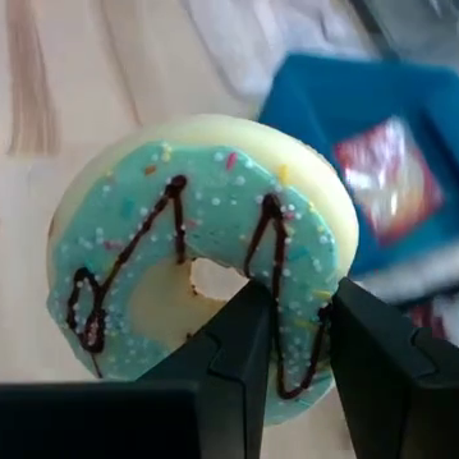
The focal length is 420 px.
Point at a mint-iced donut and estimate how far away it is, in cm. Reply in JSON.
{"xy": [210, 189], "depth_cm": 8.6}
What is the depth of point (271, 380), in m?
0.10
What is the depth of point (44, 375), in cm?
21.1
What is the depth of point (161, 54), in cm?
35.5
